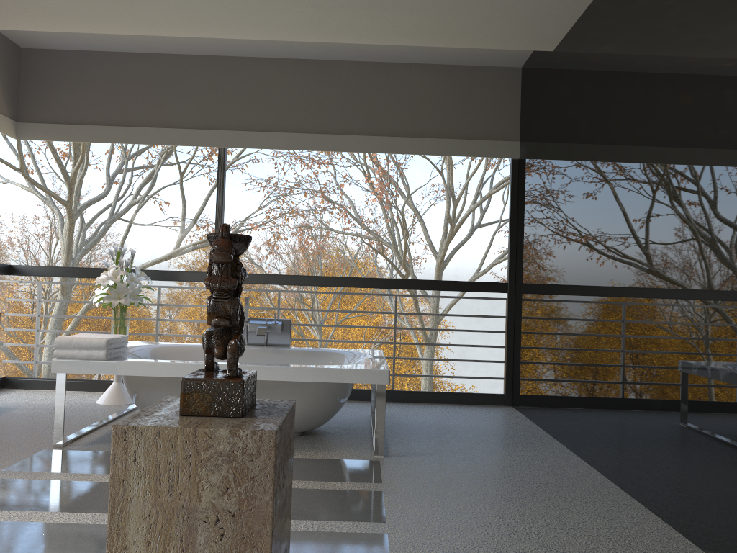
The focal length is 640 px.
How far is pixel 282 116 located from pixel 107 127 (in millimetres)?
1537

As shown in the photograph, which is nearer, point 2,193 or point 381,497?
point 381,497

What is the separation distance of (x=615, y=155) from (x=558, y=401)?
1713 mm

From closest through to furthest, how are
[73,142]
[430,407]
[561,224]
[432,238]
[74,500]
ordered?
[74,500] < [561,224] < [430,407] < [432,238] < [73,142]

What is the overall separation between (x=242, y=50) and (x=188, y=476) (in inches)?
196

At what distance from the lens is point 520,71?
568cm

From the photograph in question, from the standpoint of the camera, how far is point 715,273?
96.1 inches

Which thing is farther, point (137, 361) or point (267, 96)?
point (267, 96)

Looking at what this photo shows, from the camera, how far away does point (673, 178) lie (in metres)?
2.80

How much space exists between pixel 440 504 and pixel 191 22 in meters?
3.55

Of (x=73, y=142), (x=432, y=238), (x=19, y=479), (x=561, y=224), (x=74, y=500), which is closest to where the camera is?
(x=74, y=500)

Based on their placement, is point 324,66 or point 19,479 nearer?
point 19,479

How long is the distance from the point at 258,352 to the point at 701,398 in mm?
3163

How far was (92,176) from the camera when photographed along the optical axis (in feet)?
25.6

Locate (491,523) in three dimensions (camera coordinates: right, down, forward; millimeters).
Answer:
(514, 1061, 2671)

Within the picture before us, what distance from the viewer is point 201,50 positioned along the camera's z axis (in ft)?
18.2

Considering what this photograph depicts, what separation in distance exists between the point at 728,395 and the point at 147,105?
502cm

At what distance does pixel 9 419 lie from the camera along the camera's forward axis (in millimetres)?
4344

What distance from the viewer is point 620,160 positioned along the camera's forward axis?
340 centimetres

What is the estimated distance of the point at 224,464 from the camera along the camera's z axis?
1122 millimetres

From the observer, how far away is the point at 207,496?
1120 millimetres

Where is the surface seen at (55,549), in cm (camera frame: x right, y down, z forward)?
(-111, 99, 226)

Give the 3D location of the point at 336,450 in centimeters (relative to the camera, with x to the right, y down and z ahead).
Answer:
(-19, 108, 382)
